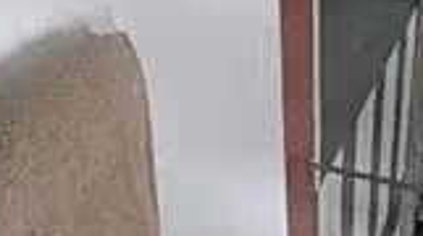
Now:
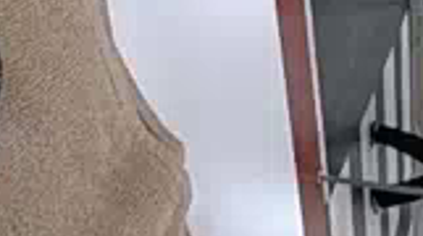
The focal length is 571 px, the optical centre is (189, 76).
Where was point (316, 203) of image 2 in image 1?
[304, 190]
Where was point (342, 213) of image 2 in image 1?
[331, 202]
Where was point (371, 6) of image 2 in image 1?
[380, 1]
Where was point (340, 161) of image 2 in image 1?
[334, 150]
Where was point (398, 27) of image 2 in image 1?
[405, 24]
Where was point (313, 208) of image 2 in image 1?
[301, 195]
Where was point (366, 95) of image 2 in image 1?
[366, 88]
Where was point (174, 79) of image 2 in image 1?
out of view
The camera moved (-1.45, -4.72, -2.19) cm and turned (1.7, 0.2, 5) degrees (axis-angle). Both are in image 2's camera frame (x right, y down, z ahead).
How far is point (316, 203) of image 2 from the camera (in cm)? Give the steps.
Same point in image 1: (304, 190)
Lens distortion: small
Without the rotation = (304, 190) rotated by (-1.7, -0.2, -5) degrees = (313, 197)
Disparity in y = 197 − 203 = -6 px, too small to triangulate
Depth ≈ 368.5 cm
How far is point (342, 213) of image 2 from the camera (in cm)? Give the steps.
Same point in image 1: (331, 202)
Lens distortion: small
Without the rotation = (331, 202) rotated by (-1.7, -0.2, -5) degrees = (341, 207)
Disparity in y = 207 − 213 = -6 px, too small to triangulate
Depth ≈ 426.7 cm
